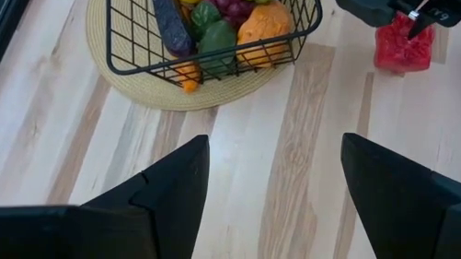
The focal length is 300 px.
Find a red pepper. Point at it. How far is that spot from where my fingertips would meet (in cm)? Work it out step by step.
Where the fingertips would meet: at (275, 148), depth ≈ 11.0 cm
Red pepper: at (403, 54), depth ≈ 31.8 cm
Ahead = object depth - fingertip depth = 31.8 - 11.0 = 20.8 cm
Right of the fingertips ≈ 15.7 cm
Down from the fingertips ≈ -6.3 cm
Distance = sqrt(ahead^2 + right^2 + down^2) = sqrt(20.8^2 + 15.7^2 + (-6.3)^2) = 26.8 cm
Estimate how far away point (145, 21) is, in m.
0.464
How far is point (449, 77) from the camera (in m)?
0.355
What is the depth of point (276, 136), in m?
0.378
